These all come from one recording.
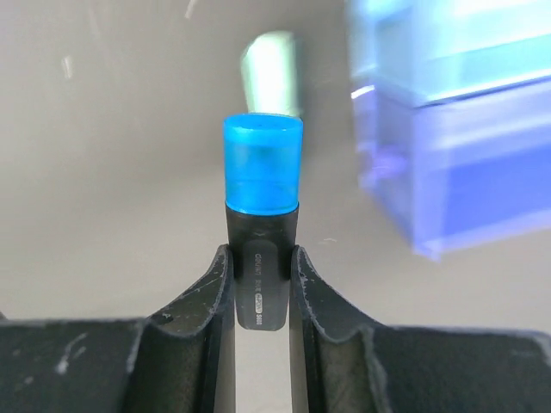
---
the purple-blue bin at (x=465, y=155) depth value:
22.3 cm
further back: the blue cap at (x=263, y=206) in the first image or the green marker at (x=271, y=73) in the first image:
the green marker
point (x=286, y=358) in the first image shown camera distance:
30.0 cm
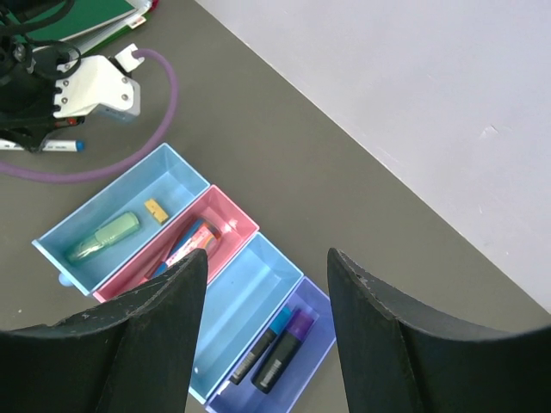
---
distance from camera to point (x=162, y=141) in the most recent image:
46.1 cm
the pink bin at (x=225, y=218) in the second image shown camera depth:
44.0 cm
